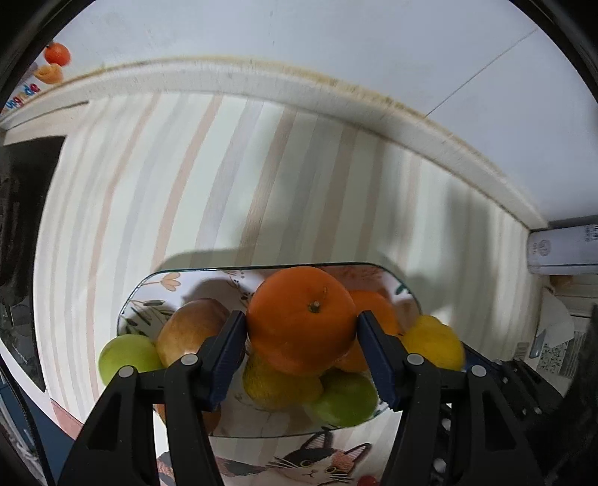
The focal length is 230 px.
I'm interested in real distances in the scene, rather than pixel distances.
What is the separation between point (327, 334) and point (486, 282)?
0.897 feet

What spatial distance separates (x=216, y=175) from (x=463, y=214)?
28.2 cm

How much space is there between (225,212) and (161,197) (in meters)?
0.067

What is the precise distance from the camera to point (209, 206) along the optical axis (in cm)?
18.9

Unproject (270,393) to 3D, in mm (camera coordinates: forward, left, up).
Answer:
(130, 20, -91)

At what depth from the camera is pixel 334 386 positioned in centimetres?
15.2

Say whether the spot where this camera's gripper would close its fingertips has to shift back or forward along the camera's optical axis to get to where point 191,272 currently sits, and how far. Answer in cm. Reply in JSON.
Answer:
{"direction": "forward", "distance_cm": 2.9}

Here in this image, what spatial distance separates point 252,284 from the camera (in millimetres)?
175

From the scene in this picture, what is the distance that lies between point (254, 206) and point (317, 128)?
0.334ft

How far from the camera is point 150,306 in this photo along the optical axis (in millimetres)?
162

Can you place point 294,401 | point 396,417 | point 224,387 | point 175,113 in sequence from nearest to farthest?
point 224,387 < point 294,401 < point 175,113 < point 396,417

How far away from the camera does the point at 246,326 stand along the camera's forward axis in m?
0.116

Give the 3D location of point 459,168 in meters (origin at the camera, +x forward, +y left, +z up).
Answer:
(0.214, -0.191, 0.103)

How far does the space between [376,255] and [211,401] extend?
0.186m

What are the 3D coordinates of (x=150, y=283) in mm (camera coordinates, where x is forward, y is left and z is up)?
(155, 120, -24)

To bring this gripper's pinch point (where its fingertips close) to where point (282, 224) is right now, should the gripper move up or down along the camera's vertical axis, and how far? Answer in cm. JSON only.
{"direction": "up", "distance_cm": 6.1}

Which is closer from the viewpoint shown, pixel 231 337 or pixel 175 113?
pixel 231 337

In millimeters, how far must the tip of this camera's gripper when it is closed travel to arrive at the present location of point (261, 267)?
53

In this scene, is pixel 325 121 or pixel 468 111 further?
pixel 325 121

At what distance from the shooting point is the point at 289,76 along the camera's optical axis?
15.9 centimetres

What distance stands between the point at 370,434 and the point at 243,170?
323mm

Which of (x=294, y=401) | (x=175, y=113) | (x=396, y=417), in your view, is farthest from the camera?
(x=396, y=417)

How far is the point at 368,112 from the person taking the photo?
0.600ft

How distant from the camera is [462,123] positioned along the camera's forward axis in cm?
15.7

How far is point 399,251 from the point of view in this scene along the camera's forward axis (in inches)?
8.40

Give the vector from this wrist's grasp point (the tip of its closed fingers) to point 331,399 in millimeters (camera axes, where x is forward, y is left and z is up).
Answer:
(15, -23, -74)

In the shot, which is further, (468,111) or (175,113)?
(175,113)
